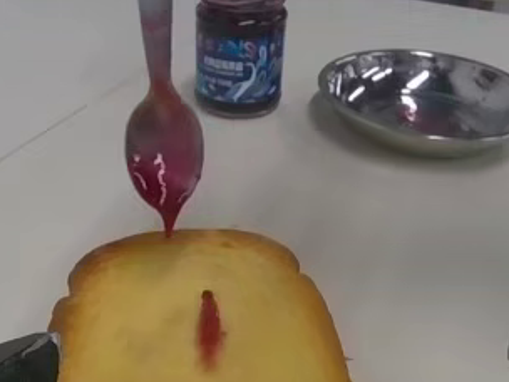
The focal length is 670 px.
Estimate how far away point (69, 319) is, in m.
0.242
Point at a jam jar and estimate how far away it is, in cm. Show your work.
Pixel: (241, 37)
Edge pixels: (195, 40), (283, 42)
Size in pixels = √((283 − 195)² + (42 − 40)²) = 88 px
Physical size ≈ 5.3 cm
Distance from the camera = focal length × physical size / size in pixels = 670 × 5.3 / 88 = 40.4 cm
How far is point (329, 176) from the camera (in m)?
0.372
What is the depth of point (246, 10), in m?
0.383
